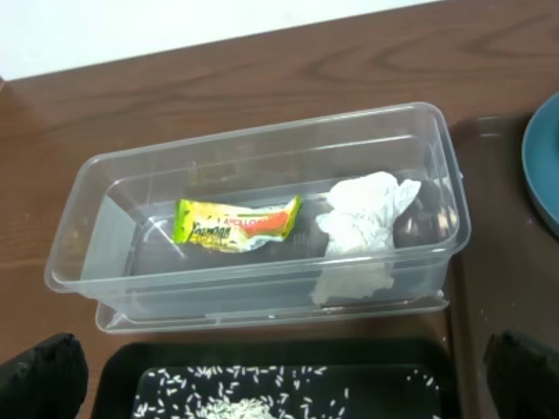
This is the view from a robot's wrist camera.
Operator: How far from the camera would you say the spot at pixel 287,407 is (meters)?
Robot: 0.349 meters
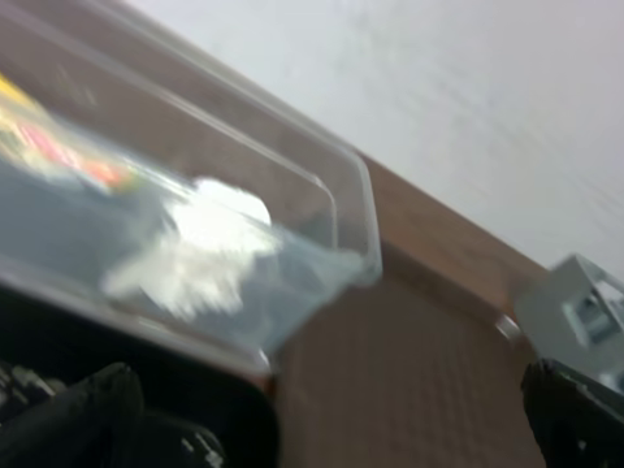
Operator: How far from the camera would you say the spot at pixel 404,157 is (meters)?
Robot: 0.618 meters
